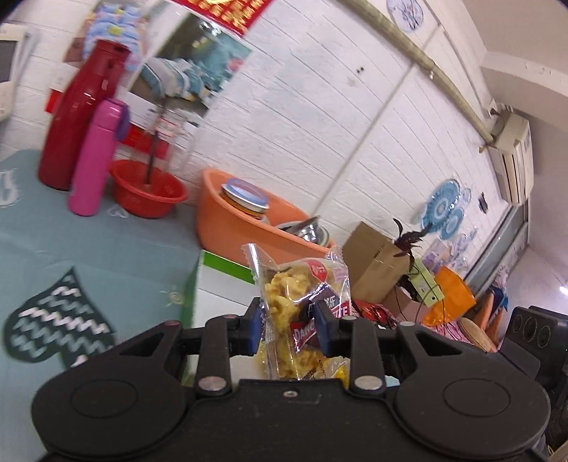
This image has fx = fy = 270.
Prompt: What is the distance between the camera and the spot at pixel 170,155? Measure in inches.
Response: Maybe 20.3 in.

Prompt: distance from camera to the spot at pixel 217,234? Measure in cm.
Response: About 47.5 cm from the camera.

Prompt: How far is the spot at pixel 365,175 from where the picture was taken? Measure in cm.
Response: It's about 84.0 cm away.

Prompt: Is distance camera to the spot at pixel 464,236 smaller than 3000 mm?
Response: yes

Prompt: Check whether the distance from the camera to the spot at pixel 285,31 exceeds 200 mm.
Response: yes

